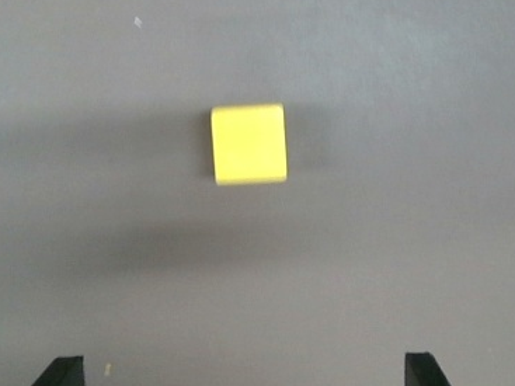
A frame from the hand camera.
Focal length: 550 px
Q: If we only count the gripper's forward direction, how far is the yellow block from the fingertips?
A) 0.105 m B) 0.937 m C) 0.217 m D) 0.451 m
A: C) 0.217 m
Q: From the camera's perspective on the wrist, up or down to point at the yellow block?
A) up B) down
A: A) up
